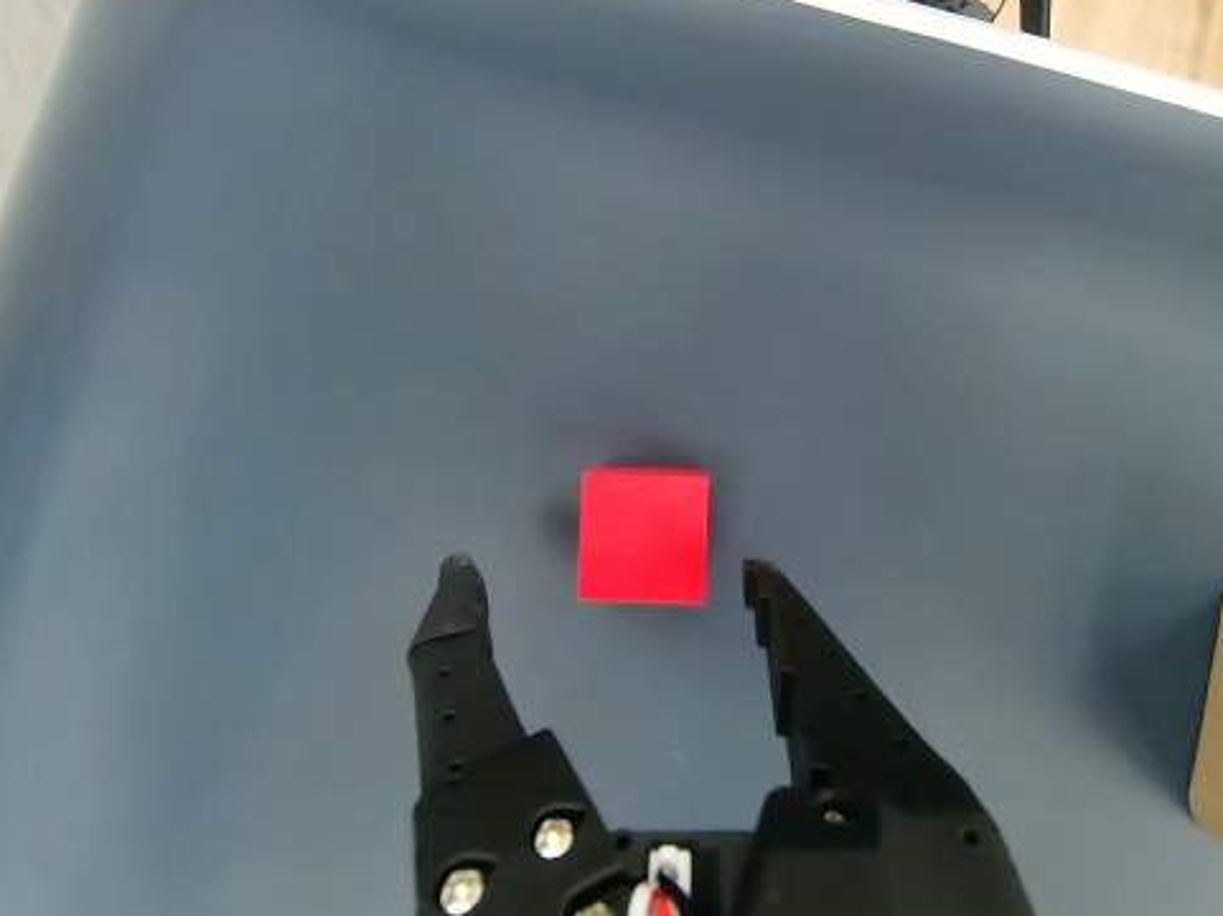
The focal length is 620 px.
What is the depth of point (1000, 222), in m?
0.177
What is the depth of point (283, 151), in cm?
18.1
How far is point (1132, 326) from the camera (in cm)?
17.4
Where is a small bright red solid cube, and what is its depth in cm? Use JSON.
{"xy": [644, 517], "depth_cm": 14.6}
